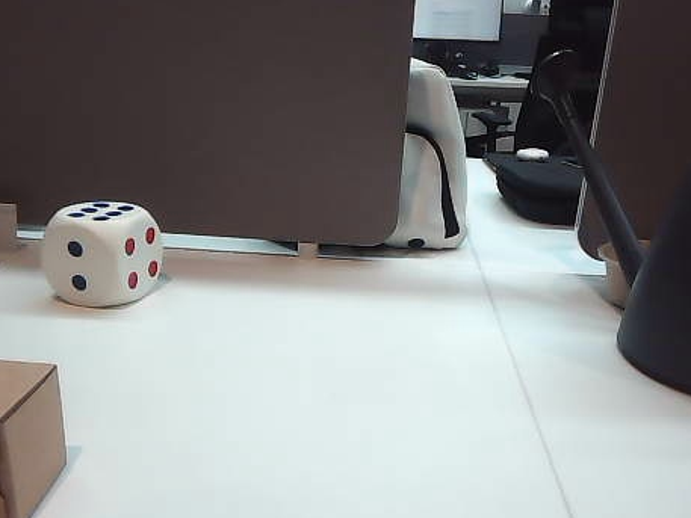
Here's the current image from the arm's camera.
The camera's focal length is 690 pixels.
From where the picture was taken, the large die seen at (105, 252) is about 61.1 centimeters away.
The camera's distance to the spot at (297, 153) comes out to 74.8 centimeters.
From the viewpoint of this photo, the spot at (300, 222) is 77.9 centimeters away.
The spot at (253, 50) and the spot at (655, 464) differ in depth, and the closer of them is the spot at (655, 464).
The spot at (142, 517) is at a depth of 37.1 centimeters.
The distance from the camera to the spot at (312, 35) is 70.3 centimeters.
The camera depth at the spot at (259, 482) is 40.5 centimeters.
